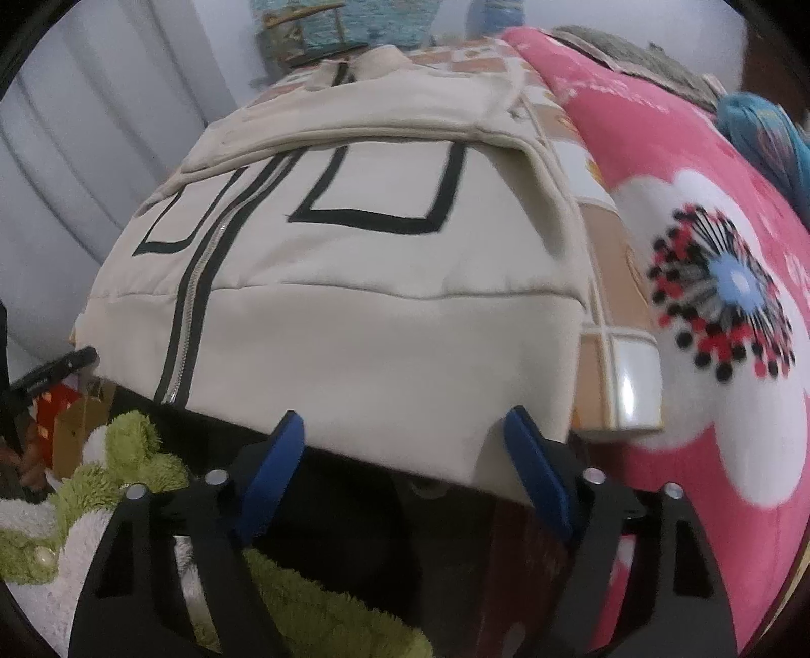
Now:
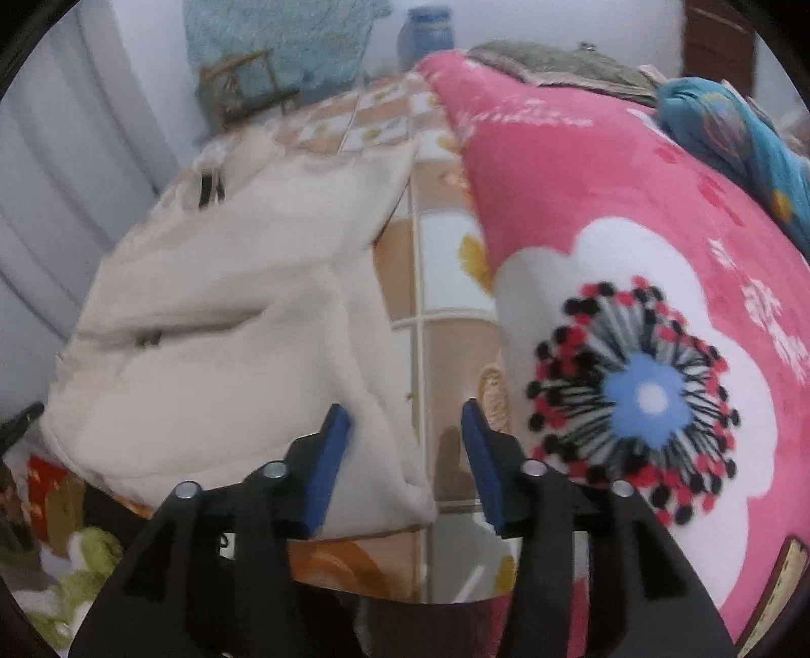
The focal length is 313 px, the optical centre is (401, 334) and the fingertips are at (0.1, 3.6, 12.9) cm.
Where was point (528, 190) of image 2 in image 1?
[633, 139]
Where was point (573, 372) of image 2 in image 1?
[685, 257]
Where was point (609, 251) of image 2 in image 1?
[698, 189]
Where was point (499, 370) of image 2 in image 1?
[632, 249]
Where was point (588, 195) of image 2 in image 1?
[677, 153]
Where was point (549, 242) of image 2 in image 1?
[655, 173]
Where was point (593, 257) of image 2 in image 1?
[688, 189]
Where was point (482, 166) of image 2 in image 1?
[588, 118]
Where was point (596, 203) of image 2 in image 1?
[684, 160]
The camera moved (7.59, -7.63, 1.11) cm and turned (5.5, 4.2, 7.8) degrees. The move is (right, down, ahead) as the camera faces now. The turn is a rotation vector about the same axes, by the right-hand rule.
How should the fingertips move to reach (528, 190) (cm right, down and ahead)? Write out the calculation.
In image 1: (633, 139)
Lens distortion: too large to triangulate
Depth: about 20.0 cm
Right of the camera: about 9.5 cm
Down from the camera: about -10.7 cm
Offset = (right, down, depth) - fingertips = (9.5, -10.7, 20.0) - (0.1, 3.6, 12.9) = (9.4, -14.3, 7.1) cm
Between the fingers? no
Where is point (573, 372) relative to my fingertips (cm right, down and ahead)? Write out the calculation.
In image 1: (685, 257)
Lens distortion: too large to triangulate
Depth: about 13.5 cm
Right of the camera: about 8.4 cm
Down from the camera: about 1.8 cm
Offset = (right, down, depth) - fingertips = (8.4, 1.8, 13.5) - (0.1, 3.6, 12.9) = (8.3, -1.8, 0.6) cm
Between the fingers? no
